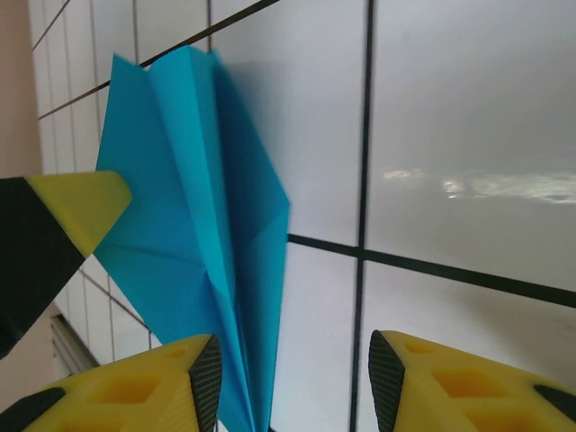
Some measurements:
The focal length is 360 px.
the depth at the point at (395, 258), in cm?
11.7 cm
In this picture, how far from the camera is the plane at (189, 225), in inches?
6.6 in
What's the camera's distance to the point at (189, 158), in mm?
162 mm
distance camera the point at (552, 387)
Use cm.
6.2 cm
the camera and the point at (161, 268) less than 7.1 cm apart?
no
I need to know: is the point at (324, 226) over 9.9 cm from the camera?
yes
